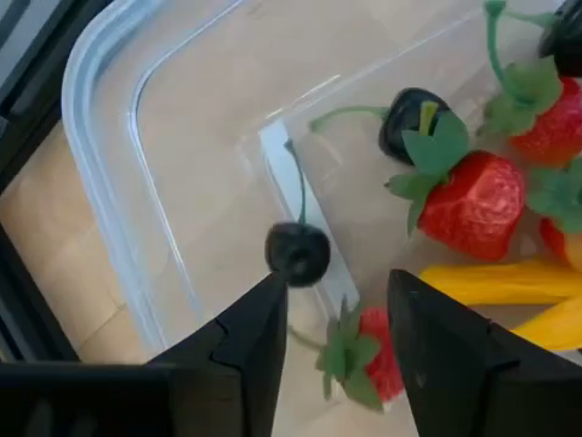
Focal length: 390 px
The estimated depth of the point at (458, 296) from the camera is 0.125 meters.
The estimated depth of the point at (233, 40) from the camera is 0.169 meters.
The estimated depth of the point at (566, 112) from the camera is 0.113 meters.
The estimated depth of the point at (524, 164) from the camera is 0.121 meters.
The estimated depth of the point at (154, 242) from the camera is 0.186 meters.
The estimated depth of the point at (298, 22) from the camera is 0.159 meters.
